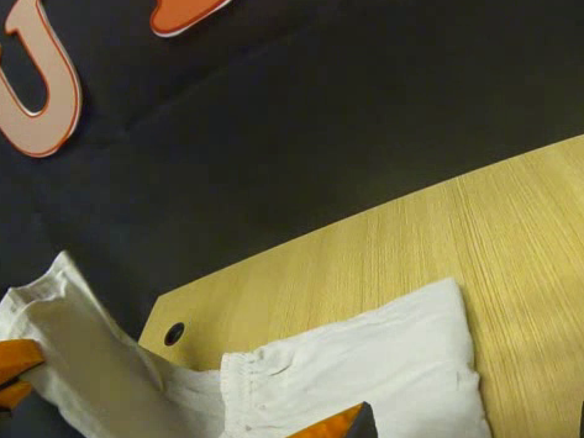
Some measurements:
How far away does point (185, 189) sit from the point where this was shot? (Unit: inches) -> 23.9
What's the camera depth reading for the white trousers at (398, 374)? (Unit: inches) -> 11.8
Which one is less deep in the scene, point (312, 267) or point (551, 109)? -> point (551, 109)
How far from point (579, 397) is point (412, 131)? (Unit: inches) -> 16.3
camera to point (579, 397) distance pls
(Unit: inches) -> 8.2
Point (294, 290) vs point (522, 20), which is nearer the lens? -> point (522, 20)
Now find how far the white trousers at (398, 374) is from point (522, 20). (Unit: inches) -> 17.9
